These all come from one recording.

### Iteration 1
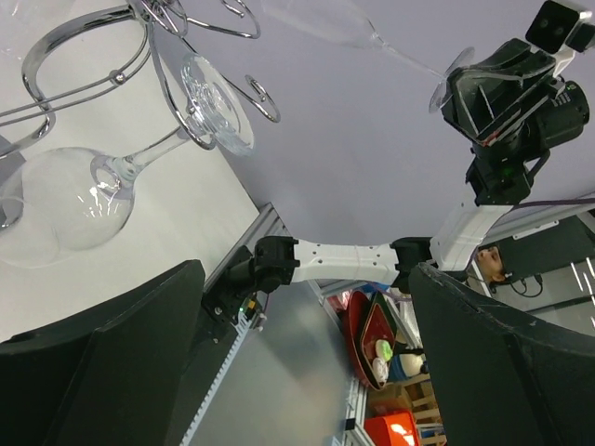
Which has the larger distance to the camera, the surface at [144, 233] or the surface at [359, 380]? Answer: the surface at [359, 380]
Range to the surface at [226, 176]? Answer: about 842 mm
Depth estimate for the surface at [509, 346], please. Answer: about 75 mm
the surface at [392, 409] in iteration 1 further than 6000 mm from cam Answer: no
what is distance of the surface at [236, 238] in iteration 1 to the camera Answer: about 783 mm

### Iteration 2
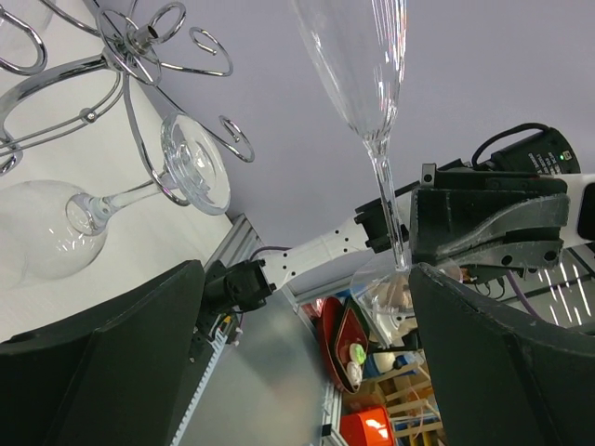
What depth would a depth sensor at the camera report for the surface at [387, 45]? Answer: about 141 mm
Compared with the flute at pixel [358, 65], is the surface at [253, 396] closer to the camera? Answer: no
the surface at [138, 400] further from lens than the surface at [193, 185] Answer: no
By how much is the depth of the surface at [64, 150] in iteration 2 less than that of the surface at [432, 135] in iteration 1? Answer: 234 mm

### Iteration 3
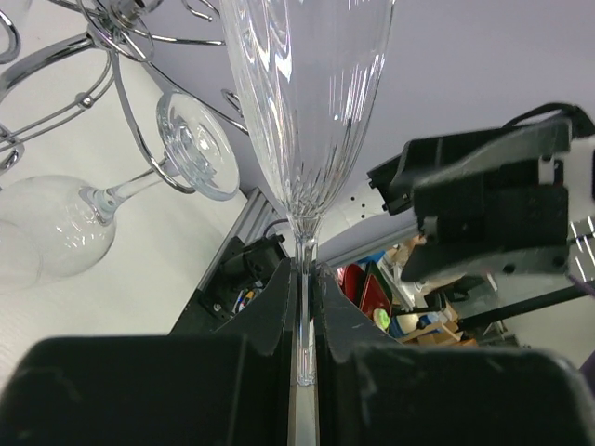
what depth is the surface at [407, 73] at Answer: about 735 mm

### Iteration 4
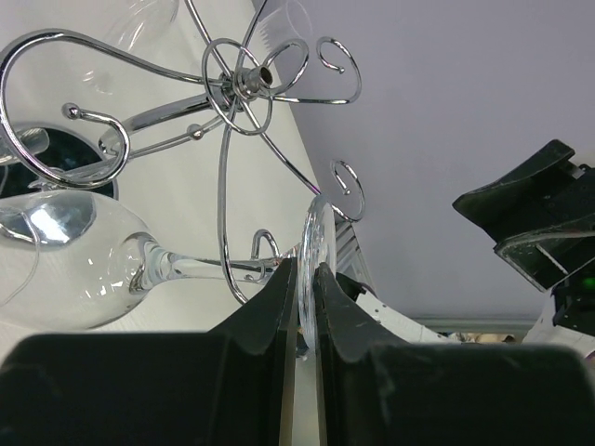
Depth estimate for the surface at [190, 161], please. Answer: about 568 mm

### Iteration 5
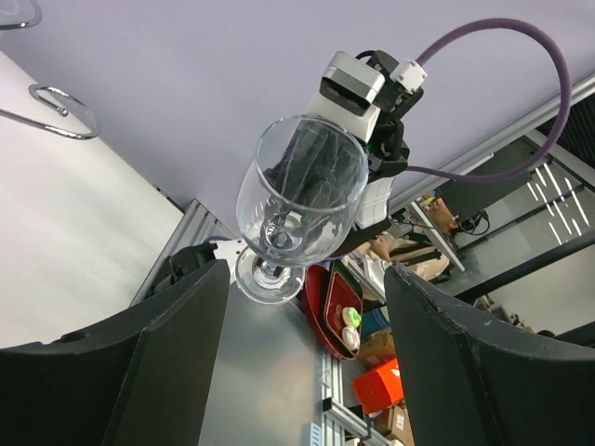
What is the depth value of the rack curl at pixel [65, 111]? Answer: about 692 mm
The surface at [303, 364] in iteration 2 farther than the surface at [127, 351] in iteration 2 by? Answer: about 860 mm
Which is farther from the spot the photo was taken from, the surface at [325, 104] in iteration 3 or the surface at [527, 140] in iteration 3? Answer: the surface at [527, 140] in iteration 3
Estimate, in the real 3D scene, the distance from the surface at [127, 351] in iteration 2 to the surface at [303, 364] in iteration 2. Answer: about 926 mm
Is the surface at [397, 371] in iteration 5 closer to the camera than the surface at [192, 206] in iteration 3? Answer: no
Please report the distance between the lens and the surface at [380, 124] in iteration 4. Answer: about 775 mm
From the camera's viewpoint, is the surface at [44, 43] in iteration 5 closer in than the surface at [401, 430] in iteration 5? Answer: yes
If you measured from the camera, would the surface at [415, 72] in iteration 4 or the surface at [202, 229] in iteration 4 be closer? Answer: the surface at [202, 229] in iteration 4
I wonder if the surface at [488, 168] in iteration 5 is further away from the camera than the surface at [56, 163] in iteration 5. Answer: yes
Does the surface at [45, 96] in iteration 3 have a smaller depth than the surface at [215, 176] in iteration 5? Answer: yes
